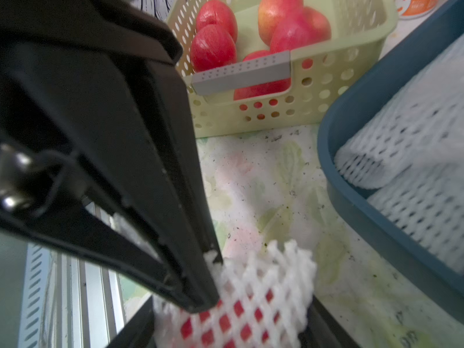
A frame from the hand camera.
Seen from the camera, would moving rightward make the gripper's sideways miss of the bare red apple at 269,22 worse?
no
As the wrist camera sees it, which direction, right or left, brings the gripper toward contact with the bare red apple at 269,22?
right
